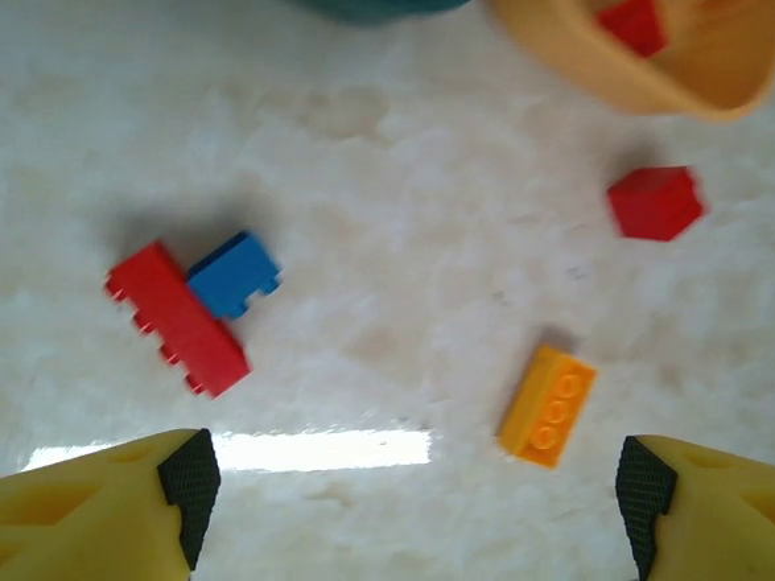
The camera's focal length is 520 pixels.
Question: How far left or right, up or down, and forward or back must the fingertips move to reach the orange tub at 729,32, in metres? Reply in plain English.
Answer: 0.176 meters to the right, 0.064 meters up and 0.253 meters forward in the gripper frame.

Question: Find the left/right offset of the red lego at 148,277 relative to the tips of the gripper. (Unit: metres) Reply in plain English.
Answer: Probably 0.100 meters to the left.

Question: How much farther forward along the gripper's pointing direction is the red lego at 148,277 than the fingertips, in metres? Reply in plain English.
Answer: About 0.101 meters, forward only.

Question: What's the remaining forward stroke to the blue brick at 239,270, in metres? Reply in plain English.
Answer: Approx. 0.115 meters.

